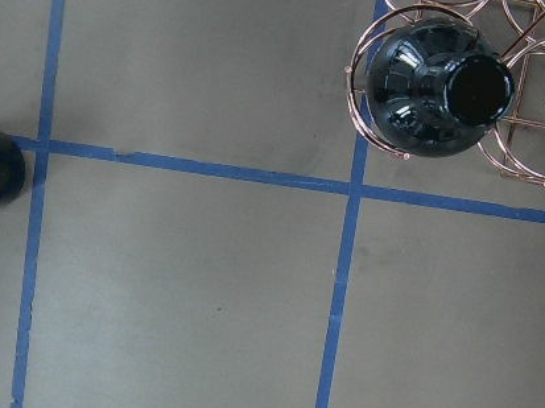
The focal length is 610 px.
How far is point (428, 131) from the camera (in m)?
0.300
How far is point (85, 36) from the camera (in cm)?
46.8
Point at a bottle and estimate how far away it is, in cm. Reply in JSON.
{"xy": [438, 85], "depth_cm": 22.9}
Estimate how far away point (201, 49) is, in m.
0.468
